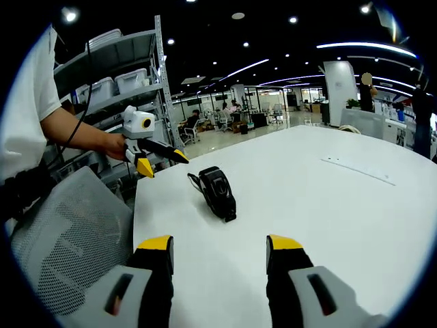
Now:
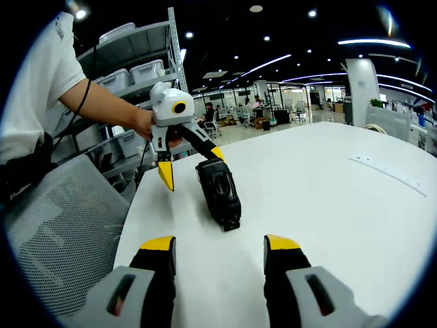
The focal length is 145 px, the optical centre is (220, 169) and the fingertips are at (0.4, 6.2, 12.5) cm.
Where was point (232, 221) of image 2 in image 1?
[231, 214]
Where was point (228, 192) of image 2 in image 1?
[226, 192]
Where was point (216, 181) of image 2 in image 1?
[218, 184]
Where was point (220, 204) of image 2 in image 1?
[221, 202]
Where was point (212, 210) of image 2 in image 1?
[213, 207]
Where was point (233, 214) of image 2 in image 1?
[230, 208]
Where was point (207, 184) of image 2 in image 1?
[210, 187]
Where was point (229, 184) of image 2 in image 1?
[226, 186]
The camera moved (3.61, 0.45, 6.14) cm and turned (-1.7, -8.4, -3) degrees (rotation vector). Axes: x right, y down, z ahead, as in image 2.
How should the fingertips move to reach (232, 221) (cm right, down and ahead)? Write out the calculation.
In image 1: (231, 214)
Lens distortion: small
Without the rotation = (231, 214) rotated by (1.7, 8.4, 3) degrees = (250, 211)
Disparity in x = 250 − 232 = 18 px
Pixels from centre = 250 − 220 = 30 px
Depth = (focal length × move right − pixels from centre × move ahead) / disparity = (145 × 3.61 − 30 × 6.14) / 18 = (523.45 − 184.2) / 18 = 339.25 / 18 = 18.8 cm
Right of the camera ≈ 1.7 cm
Down from the camera ≈ 7.1 cm
From the fingertips = (right, down, depth) − fingertips = (1.7, 7.1, 18.8) − (0.4, 6.2, 12.5) = (1.3, 0.9, 6.3) cm
Between the fingers? no
